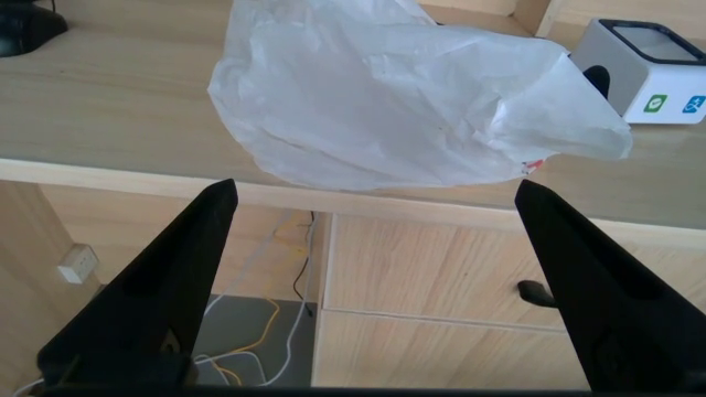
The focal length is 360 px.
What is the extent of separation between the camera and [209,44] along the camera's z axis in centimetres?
40.1

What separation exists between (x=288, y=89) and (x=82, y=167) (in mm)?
165

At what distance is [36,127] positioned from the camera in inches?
10.55

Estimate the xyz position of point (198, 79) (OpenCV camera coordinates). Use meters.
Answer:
(-0.145, -0.115, 0.334)

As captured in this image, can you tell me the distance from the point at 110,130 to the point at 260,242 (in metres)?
0.78

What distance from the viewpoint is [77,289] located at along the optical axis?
1107 millimetres

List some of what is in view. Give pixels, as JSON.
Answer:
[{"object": "bag", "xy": [386, 99]}]

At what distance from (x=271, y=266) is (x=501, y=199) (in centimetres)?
94.5

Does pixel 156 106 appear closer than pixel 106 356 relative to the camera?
No

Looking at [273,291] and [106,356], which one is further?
[273,291]

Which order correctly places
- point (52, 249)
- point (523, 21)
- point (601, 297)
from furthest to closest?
point (52, 249), point (523, 21), point (601, 297)

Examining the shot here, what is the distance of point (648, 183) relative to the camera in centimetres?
29.5

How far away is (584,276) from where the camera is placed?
0.310 ft

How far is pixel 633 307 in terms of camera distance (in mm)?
79

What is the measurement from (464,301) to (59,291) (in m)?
1.19

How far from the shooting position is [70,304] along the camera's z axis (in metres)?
1.08

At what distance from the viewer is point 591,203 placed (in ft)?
0.88

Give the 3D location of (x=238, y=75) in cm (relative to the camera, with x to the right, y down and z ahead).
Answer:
(-5.9, -6.5, 18.2)
